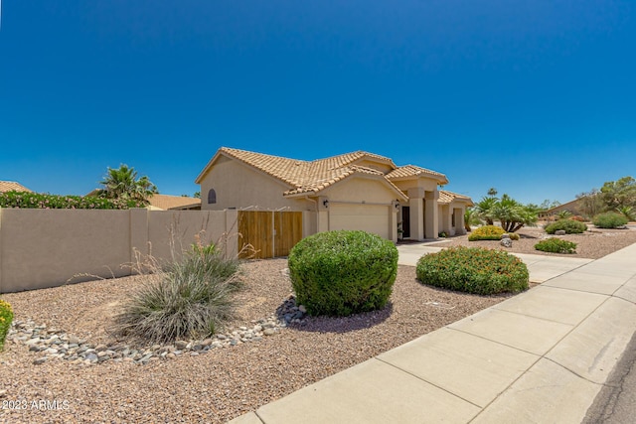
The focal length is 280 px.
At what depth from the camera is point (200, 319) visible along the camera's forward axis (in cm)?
466

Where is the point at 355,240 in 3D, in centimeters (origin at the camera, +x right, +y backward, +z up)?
(73, -543, -57)

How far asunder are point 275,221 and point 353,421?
10.1 meters

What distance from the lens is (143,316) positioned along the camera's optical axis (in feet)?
15.4

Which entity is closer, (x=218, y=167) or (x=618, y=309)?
(x=618, y=309)

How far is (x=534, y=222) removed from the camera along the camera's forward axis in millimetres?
21125

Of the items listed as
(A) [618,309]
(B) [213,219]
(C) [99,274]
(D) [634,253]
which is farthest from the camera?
(D) [634,253]

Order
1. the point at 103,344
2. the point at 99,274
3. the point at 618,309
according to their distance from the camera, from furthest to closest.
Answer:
the point at 99,274 > the point at 618,309 > the point at 103,344

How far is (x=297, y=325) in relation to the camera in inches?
195

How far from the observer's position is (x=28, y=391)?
295 centimetres

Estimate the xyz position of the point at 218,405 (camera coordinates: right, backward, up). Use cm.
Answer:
(-99, -273, -191)

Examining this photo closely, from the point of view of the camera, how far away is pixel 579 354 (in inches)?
149

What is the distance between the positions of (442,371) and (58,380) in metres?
4.52

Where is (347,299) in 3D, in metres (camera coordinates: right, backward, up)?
(0.53, -5.03, -1.59)

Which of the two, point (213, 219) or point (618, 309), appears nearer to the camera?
point (618, 309)

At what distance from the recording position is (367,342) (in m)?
4.14

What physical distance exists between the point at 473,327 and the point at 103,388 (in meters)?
5.23

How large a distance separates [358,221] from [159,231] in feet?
33.2

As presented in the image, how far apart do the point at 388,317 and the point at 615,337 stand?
3.50m

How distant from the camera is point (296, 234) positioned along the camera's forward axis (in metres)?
12.9

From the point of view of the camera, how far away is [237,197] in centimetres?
1827

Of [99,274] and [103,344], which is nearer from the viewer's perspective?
[103,344]

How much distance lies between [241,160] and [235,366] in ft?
49.5
